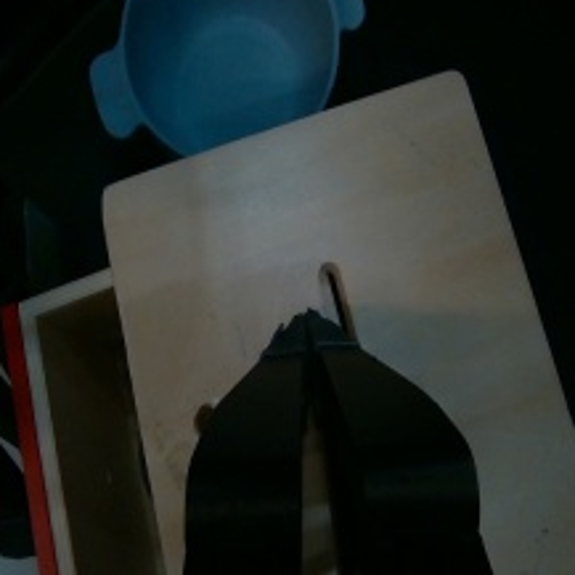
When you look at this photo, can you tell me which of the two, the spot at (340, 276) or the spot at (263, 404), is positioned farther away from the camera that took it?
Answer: spot at (340, 276)
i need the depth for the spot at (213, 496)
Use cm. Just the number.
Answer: 7.0
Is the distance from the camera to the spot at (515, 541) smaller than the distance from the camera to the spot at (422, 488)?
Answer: No.
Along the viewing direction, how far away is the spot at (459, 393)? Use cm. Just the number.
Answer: 14.3
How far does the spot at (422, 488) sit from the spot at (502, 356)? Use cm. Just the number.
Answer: 9.2
